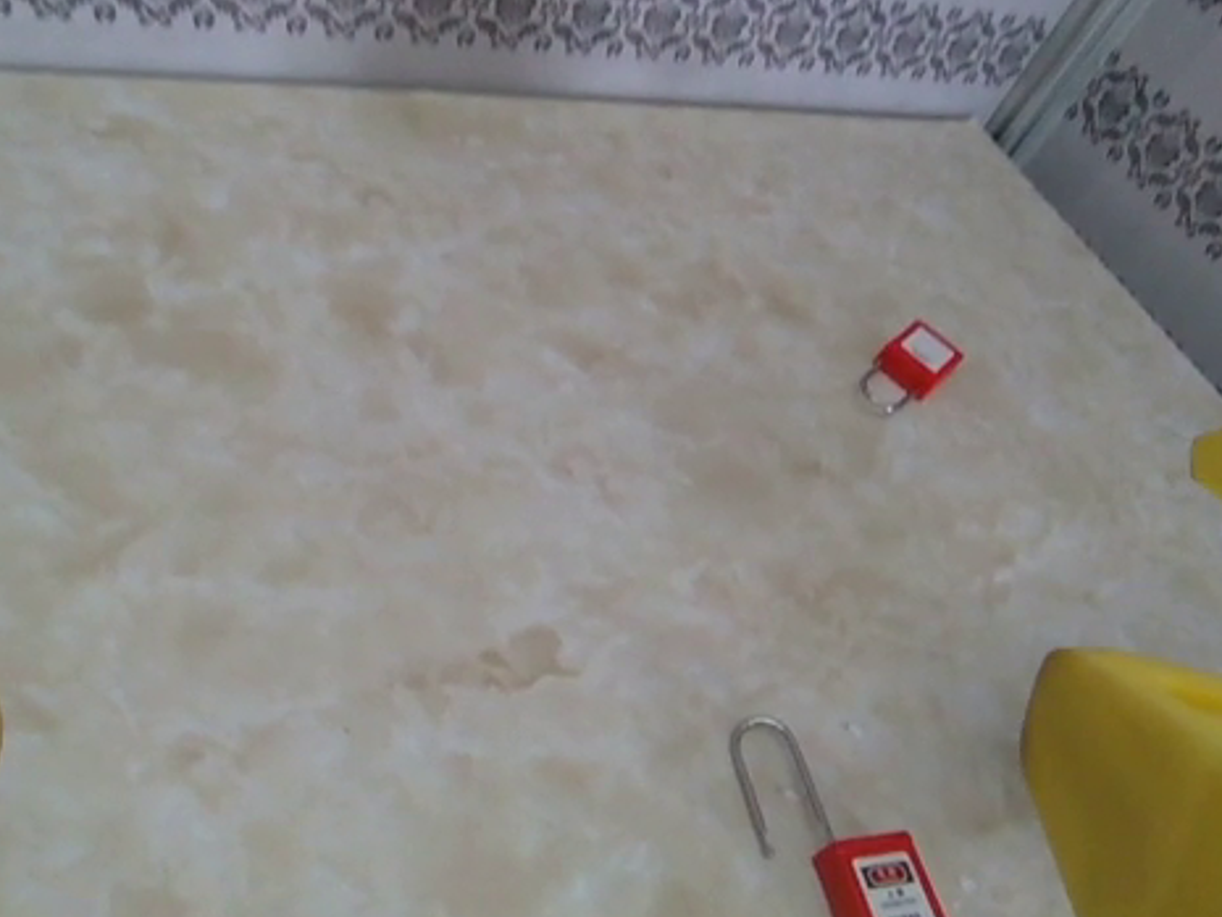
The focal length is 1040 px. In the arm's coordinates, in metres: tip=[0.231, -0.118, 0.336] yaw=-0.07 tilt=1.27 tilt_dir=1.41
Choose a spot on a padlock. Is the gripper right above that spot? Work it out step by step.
Padlock: at (879, 894)
Where the gripper would land: below the picture
Gap right in the picture ≈ 0.241 m
Gap up in the picture ≈ 0.092 m
Picture right, in the arm's axes = (cos(yaw), sin(yaw)) = (cos(-0.07), sin(-0.07)) = (0.998, -0.070)
Picture up, in the arm's axes = (-sin(yaw), cos(yaw)) = (0.070, 0.998)
Move = gap right × picture right + gap up × picture up = 0.241 × (0.998, -0.070) + 0.092 × (0.070, 0.998) = (0.247, 0.075) m
Target = tip + move = (0.231, -0.118) + (0.247, 0.075) = (0.478, -0.043) m
Distance to move = √(0.247² + 0.075²) = 0.258 m
Lined up (within 0.02 m)? 0.258 ≥ 0.02, so no
